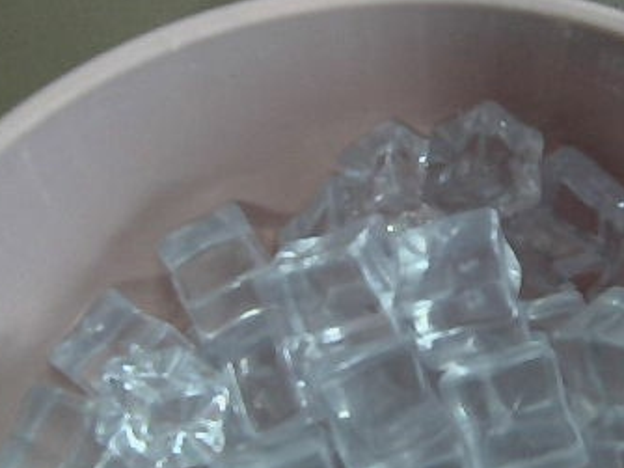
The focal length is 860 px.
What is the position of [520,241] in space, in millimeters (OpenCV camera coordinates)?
(44, 2, 177)

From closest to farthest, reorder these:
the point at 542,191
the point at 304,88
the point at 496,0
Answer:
the point at 496,0 → the point at 304,88 → the point at 542,191

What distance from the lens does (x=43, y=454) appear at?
181 mm

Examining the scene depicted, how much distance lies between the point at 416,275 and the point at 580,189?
0.131ft

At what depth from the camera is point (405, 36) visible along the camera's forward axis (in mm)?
138

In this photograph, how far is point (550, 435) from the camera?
0.162 metres

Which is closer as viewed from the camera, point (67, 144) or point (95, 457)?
point (67, 144)

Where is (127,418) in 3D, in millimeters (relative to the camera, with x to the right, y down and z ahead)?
(-35, 35, 170)

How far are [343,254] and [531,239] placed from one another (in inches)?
1.62

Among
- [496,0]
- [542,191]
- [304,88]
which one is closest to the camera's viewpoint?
[496,0]

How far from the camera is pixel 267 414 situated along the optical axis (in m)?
0.173

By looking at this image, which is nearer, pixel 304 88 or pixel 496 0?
pixel 496 0

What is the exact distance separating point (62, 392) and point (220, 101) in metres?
0.073

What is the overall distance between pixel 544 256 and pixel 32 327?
10.5cm

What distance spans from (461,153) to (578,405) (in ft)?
0.183

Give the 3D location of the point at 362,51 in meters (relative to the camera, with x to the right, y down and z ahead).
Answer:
(0.008, -0.030, 0.143)

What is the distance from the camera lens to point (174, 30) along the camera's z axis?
0.420ft

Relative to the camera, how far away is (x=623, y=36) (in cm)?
12.5

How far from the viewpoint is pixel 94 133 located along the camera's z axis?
0.142 m

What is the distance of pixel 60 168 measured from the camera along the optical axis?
0.145 metres

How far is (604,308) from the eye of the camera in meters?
0.169

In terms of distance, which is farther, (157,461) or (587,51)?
(157,461)
